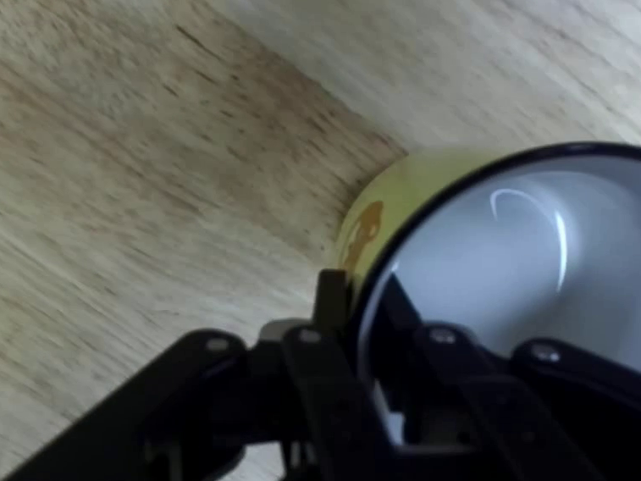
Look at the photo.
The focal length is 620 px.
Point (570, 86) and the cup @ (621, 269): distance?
About 6.4 cm.
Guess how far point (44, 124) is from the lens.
About 21.2 cm.
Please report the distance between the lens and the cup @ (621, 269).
About 20.2 cm.
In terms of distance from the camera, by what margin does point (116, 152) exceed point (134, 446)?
About 12.4 cm.
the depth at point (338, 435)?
About 9.2 cm.
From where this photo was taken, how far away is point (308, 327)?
About 13.4 cm.
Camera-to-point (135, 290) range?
About 22.7 cm.
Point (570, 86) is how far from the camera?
About 22.1 cm.
